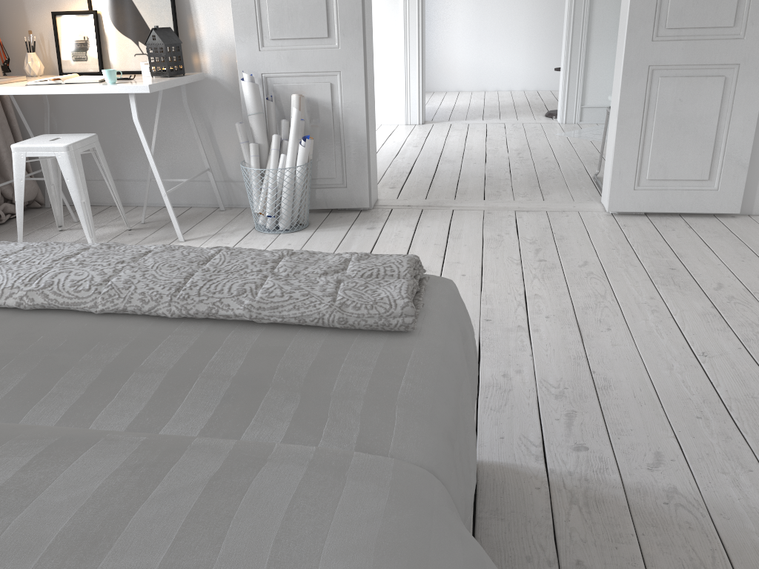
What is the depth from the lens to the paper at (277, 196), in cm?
346.8
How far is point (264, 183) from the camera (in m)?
3.45
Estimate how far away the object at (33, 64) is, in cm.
369.4
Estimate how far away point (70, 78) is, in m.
3.28
